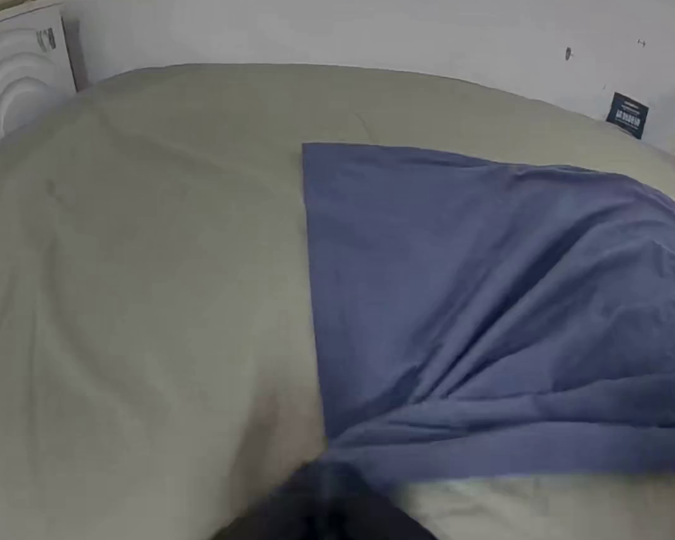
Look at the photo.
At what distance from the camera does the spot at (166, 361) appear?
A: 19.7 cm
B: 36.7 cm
A: 19.7 cm
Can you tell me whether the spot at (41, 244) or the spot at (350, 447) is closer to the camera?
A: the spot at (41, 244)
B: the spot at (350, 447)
B: the spot at (350, 447)
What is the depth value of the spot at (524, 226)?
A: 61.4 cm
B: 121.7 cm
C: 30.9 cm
C: 30.9 cm
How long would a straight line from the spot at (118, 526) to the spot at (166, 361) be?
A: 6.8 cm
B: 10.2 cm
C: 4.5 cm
B: 10.2 cm
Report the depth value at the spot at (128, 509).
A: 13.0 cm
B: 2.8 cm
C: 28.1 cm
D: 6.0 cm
A: 13.0 cm
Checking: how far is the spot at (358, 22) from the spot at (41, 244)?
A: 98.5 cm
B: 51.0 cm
A: 98.5 cm
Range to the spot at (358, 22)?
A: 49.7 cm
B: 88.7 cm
B: 88.7 cm
